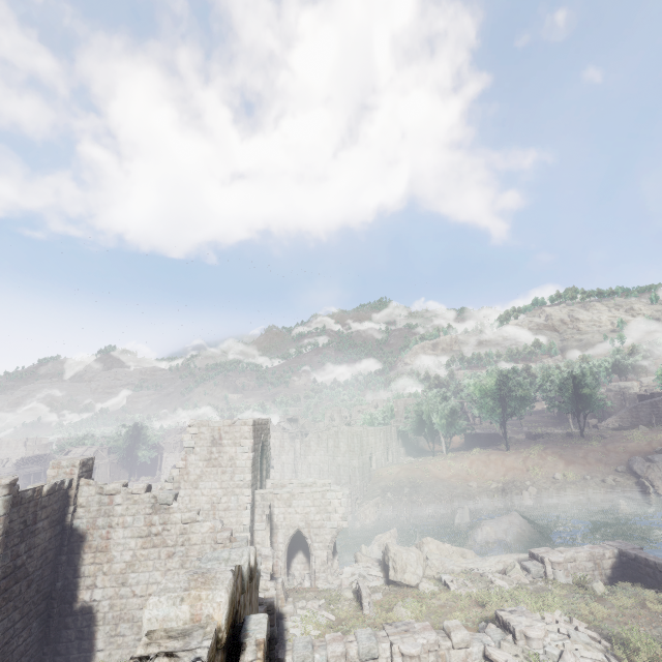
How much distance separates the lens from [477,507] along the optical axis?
3859cm

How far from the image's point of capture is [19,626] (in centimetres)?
1262

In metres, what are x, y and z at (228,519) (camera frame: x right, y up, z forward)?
(-6.32, -11.59, 20.33)

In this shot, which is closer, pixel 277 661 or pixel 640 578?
pixel 277 661

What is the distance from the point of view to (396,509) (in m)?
40.5

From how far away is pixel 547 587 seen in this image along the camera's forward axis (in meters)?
16.4

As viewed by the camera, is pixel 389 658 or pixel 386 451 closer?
pixel 389 658

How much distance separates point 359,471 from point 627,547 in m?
31.0

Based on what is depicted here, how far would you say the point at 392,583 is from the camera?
18391 mm

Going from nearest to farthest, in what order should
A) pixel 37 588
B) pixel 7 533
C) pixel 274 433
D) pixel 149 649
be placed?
pixel 149 649, pixel 7 533, pixel 37 588, pixel 274 433

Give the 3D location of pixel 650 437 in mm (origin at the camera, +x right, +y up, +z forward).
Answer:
(41184, -13683, 42719)

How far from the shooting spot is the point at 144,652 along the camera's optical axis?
277cm

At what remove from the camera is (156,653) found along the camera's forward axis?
2744 mm

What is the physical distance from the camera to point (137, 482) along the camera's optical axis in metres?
70.2

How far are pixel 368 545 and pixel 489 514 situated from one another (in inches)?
618

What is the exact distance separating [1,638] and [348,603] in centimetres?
1397

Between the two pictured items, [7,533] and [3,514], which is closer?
[3,514]

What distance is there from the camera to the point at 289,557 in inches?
928

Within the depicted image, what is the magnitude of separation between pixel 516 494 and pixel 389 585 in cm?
3000

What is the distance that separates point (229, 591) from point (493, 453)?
2112 inches

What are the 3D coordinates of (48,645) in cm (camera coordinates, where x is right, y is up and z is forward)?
(-1187, -1321, 1388)

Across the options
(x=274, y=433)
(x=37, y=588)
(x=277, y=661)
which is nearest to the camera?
(x=277, y=661)

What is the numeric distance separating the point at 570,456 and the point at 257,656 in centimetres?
5327
